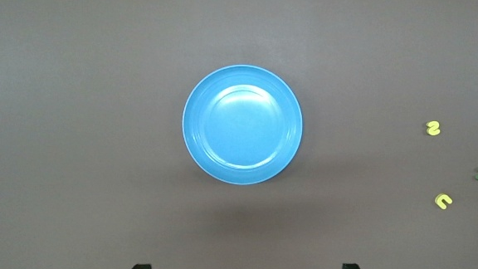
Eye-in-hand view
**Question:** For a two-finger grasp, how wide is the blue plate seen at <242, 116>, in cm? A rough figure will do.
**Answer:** 20

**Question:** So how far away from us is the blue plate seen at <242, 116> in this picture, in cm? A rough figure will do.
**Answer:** 54

